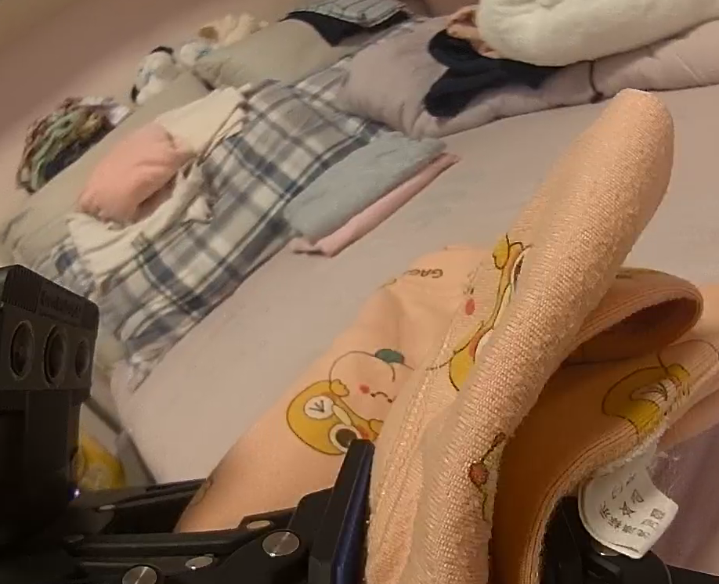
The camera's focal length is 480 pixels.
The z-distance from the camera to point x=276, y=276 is 0.722 m.
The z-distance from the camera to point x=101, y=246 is 0.757 m.
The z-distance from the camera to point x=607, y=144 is 0.071 m.
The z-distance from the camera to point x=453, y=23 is 0.668 m.
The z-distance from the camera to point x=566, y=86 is 0.610 m.
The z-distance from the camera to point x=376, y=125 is 0.941 m.
